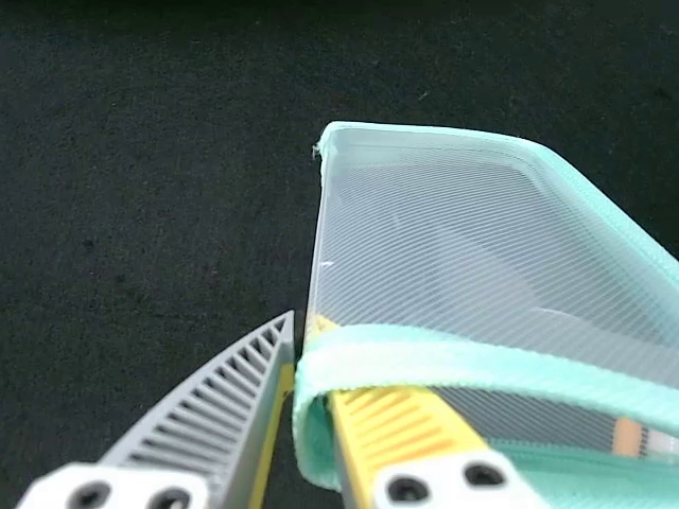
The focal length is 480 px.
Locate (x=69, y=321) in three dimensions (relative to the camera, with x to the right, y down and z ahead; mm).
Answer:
(-135, 38, 253)

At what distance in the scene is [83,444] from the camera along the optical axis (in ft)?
0.75

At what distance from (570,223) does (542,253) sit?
0.03 m

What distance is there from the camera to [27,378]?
0.798ft

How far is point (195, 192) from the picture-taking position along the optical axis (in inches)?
11.00

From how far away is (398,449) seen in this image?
0.284ft

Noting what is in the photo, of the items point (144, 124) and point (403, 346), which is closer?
point (403, 346)

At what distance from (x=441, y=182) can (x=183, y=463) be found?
8.23 inches

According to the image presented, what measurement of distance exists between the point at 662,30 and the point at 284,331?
33.5 cm

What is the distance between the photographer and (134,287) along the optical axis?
259 mm

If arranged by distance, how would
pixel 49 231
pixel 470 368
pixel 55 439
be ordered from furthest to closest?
pixel 49 231 → pixel 55 439 → pixel 470 368

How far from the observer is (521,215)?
247 mm

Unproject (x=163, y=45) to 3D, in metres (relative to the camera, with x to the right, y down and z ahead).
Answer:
(-0.109, -0.136, 0.324)

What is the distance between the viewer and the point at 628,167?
0.892ft

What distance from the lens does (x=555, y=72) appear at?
0.30 metres

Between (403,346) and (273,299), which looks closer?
(403,346)

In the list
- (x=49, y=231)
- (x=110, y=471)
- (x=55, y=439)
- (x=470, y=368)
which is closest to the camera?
(x=110, y=471)

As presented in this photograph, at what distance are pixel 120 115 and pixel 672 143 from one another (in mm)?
329

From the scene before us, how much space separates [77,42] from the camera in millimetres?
328

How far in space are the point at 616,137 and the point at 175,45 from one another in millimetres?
281

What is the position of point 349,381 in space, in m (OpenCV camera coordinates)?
(0.005, 0.029, 0.104)

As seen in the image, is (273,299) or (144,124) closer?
(273,299)

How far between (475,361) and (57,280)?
0.779 feet
